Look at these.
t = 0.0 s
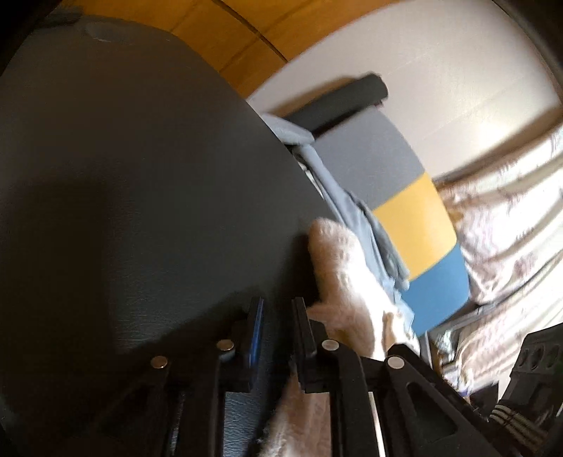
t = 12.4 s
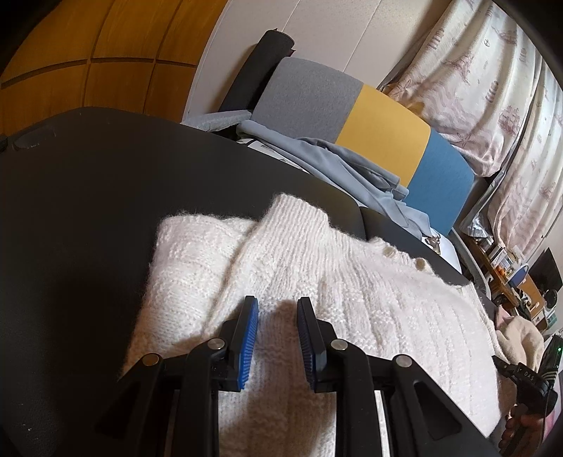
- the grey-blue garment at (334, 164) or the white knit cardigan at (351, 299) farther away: the grey-blue garment
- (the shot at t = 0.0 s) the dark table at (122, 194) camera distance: 10 cm
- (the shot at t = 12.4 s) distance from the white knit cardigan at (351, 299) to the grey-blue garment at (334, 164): 65 cm
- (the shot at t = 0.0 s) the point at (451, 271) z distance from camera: 82 cm
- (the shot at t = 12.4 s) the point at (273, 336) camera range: 11 cm
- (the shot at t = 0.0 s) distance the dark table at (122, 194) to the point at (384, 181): 91 cm
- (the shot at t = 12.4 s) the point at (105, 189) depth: 18 cm
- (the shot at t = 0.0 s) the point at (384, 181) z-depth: 80 cm
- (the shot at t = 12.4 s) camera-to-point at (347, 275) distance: 16 cm
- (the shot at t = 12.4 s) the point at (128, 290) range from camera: 12 cm
